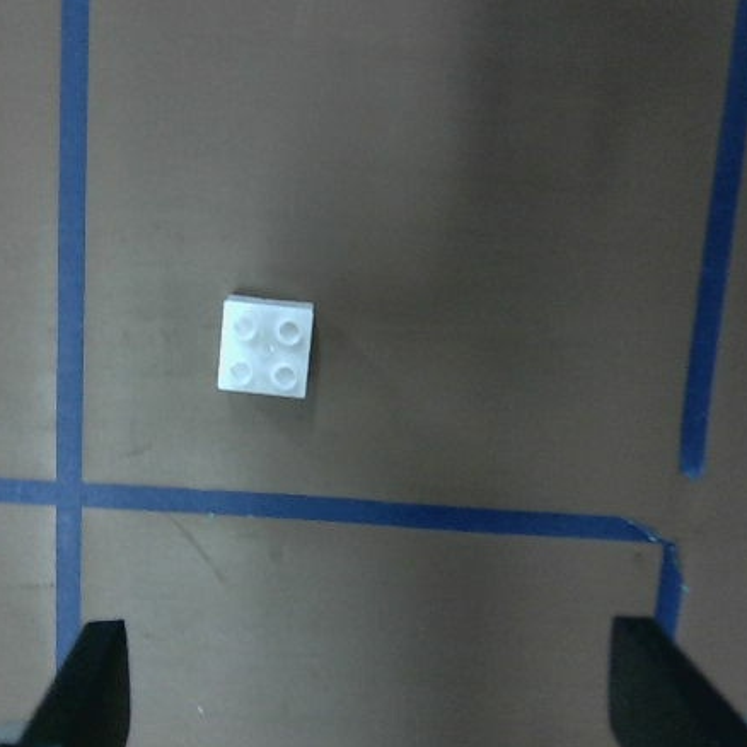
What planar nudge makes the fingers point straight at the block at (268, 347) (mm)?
29 mm left; 42 mm up.
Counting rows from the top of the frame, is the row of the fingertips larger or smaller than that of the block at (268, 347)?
Larger.
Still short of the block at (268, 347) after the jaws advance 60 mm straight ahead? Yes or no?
Yes.
